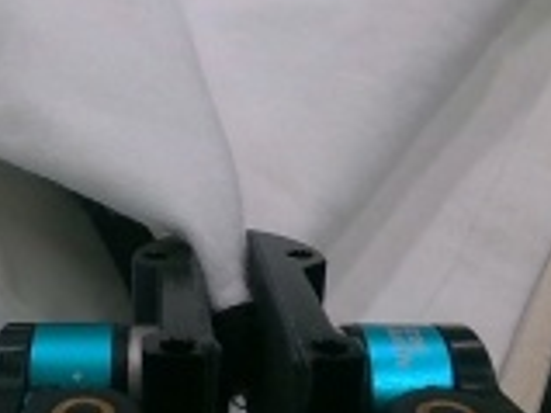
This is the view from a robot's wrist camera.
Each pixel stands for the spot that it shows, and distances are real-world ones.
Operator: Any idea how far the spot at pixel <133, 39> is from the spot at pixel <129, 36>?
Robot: approximately 0.1 cm
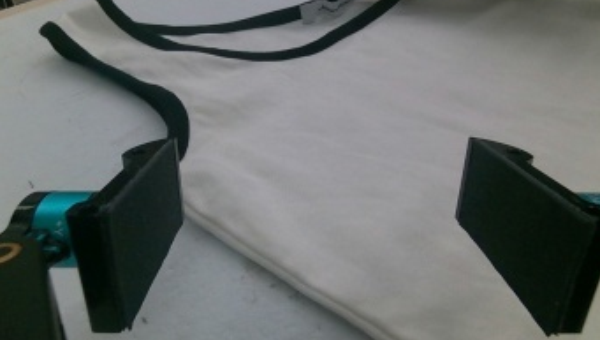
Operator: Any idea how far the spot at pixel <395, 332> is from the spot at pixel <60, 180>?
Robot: approximately 14.8 cm
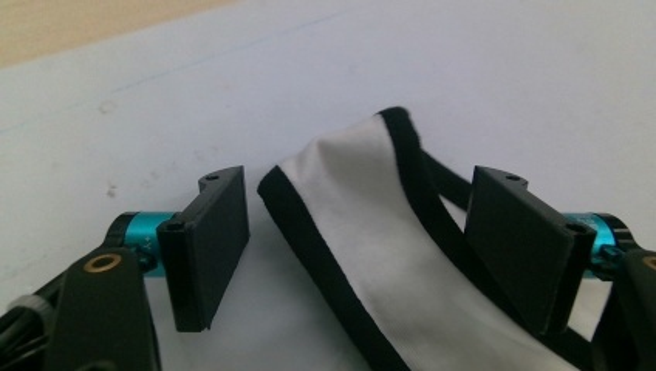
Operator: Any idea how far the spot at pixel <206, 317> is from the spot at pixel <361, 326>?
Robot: approximately 4.5 cm
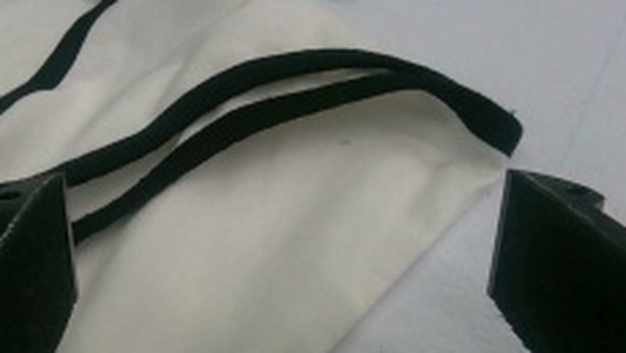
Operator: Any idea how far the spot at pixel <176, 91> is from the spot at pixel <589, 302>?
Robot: approximately 11.9 cm
